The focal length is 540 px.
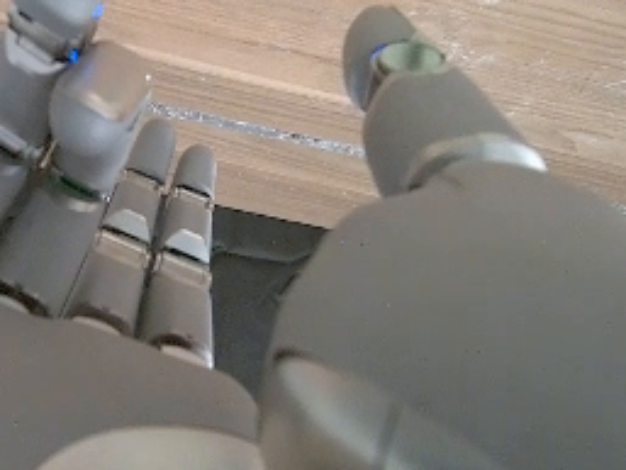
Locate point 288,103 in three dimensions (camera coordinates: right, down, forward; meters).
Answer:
(-0.019, -0.081, 0.370)

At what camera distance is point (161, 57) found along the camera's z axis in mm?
316

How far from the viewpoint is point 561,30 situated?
28.4cm

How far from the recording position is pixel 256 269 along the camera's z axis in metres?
0.672

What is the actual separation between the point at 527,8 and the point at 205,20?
0.143m

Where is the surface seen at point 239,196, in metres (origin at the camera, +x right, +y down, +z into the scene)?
(-0.083, -0.040, 0.603)

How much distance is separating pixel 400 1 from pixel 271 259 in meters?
0.447

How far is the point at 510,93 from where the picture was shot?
1.134ft

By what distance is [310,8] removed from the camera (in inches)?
10.50

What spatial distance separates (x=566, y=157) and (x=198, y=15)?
0.273 metres

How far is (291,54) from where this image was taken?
0.310 metres

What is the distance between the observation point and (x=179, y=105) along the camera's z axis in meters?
0.382

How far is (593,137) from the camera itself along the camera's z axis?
1.309ft

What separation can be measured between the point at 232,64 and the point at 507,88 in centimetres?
15.0

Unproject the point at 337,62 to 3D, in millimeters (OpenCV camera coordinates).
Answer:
(11, -90, 317)

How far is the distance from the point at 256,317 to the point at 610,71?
0.435 m

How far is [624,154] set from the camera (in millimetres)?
420
